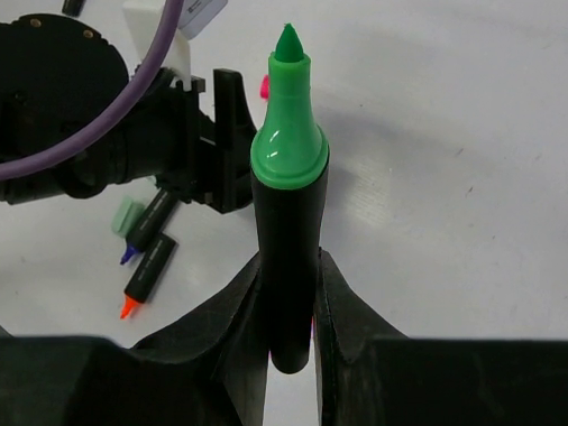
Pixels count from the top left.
<question>Does the spot at pixel (229, 92) or the spot at pixel (80, 131) sit farther from the camera?</question>
<answer>The spot at pixel (229, 92).</answer>
<question>How far does the spot at pixel (364, 206) lie from the point of view of this shot in meters?</question>
<answer>Approximately 0.404m.</answer>
<question>Is it the case that the spot at pixel (108, 287) is closer to the camera than the spot at pixel (507, 93)?</question>
<answer>No.</answer>
<question>Taking depth into account, what's the distance between the spot at pixel (450, 334) and the spot at pixel (80, 131) in meters?</question>
<answer>Approximately 0.311m.</answer>
<question>What is the distance between the camera and the spot at pixel (486, 114) in meters?</question>
<answer>Approximately 0.373m.</answer>
<question>How far does the camera sit from the spot at pixel (450, 334) in meters?</question>
<answer>Approximately 0.359m.</answer>
